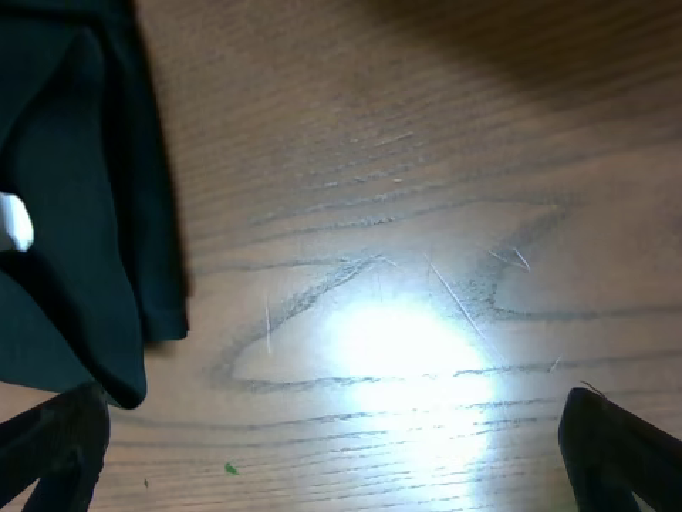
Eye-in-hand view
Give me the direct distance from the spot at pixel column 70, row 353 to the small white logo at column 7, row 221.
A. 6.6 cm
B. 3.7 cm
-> A
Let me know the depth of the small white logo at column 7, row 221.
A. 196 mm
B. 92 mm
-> A
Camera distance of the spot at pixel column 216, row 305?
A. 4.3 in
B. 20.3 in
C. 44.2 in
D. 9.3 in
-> D
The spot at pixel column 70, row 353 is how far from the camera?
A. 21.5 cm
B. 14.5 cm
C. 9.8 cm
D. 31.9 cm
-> A
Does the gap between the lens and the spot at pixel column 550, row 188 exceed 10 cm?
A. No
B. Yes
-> B
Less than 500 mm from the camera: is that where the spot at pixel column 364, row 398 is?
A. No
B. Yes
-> B
